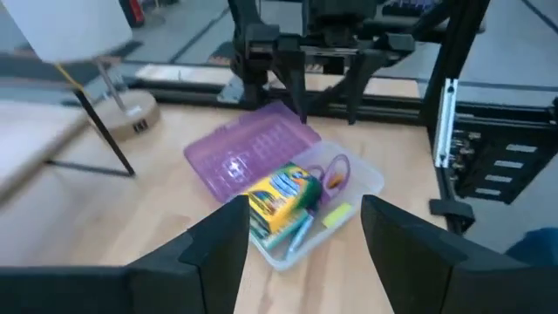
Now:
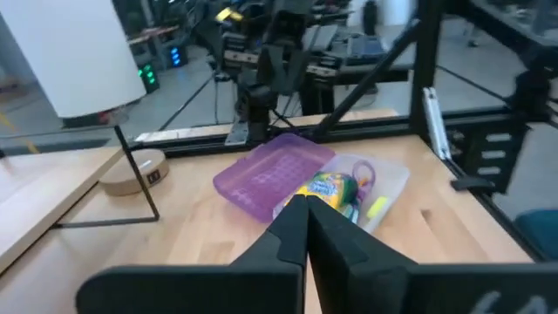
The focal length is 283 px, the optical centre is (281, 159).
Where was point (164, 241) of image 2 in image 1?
[132, 201]
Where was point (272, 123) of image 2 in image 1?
[270, 83]
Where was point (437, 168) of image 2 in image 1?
[424, 178]
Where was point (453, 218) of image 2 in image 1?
hidden
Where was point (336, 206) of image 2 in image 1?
[287, 210]
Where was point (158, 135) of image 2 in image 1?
[161, 72]
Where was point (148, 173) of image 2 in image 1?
[134, 122]
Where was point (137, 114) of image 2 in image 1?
[173, 18]
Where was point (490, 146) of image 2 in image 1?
[507, 153]
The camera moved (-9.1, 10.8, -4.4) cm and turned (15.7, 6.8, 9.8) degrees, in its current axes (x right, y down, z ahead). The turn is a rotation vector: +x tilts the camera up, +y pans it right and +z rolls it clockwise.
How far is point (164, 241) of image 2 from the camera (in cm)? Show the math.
Match in image 1: (132, 201)
Lens distortion: small
With the camera's turn undone = (132, 201) rotated by (-15.7, -6.8, -9.8) degrees = (86, 326)
Parallax in y = 326 − 241 = 85 px
Pixels from centre = 326 − 159 = 167 px
Depth = (focal length × move down − pixels from centre × move ahead) ÷ parallax = (283 × 10.8 − 167 × (-4.4)) ÷ 85 = (3056.4 − (-734.8)) ÷ 85 = 3791.2 ÷ 85 = 44.6 cm
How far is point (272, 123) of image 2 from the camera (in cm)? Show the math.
Match in image 1: (270, 83)
Lens distortion: small
With the camera's turn undone = (270, 83) rotated by (-15.7, -6.8, -9.8) degrees = (231, 167)
Parallax in y = 167 − 123 = 44 px
Pixels from centre = 167 − 159 = 8 px
Depth = (focal length × move down − pixels from centre × move ahead) ÷ parallax = (283 × 10.8 − 8 × (-4.4)) ÷ 44 = (3056.4 − (-35.2)) ÷ 44 = 3091.6 ÷ 44 = 70.3 cm
